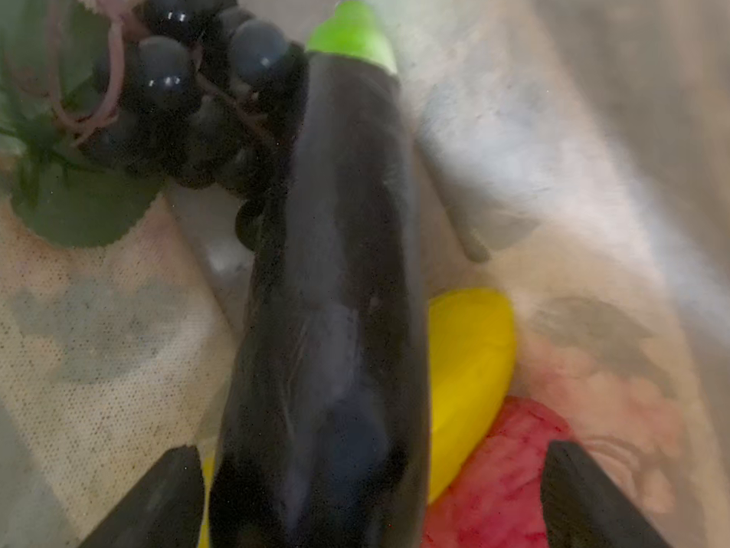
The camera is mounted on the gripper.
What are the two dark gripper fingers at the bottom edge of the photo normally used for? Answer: Grasping and holding objects
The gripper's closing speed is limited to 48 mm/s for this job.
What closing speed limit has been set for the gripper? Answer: The gripper's closing speed is limited to 48 mm/s.
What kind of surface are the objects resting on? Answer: They are resting on a pale surface with a printed floral pattern.
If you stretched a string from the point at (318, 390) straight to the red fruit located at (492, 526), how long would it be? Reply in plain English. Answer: Roughly 9.4 cm in a straight line.
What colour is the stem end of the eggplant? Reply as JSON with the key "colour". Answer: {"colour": "green"}
